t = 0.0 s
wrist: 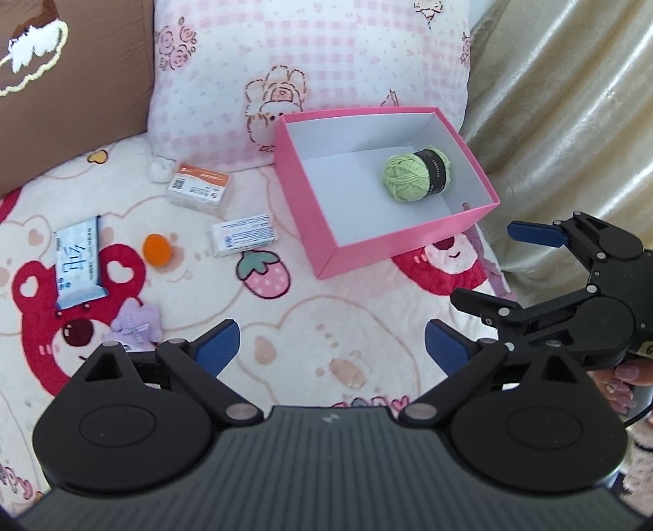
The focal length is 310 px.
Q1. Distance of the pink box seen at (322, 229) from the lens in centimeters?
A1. 33.3

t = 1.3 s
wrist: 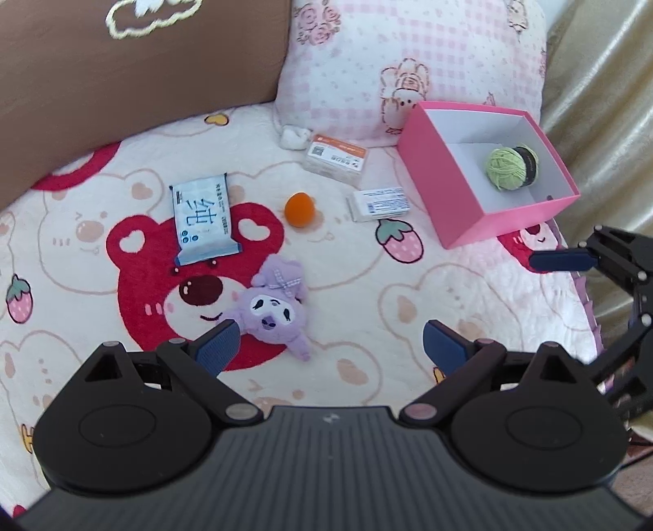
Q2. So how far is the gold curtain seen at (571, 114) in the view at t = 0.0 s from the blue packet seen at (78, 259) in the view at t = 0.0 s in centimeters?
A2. 94.6

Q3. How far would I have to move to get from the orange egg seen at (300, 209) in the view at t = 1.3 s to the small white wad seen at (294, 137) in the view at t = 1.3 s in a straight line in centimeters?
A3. 13.2

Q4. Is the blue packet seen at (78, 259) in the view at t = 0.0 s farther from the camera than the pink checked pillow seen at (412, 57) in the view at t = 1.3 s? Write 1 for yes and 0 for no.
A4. 0

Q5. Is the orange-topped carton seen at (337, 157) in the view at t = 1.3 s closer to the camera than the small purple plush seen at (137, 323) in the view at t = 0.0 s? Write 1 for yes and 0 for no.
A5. 0

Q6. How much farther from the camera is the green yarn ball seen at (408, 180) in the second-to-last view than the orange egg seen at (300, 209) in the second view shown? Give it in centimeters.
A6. 6.4

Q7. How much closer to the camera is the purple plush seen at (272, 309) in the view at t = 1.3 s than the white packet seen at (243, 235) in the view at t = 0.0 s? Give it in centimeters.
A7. 7.1

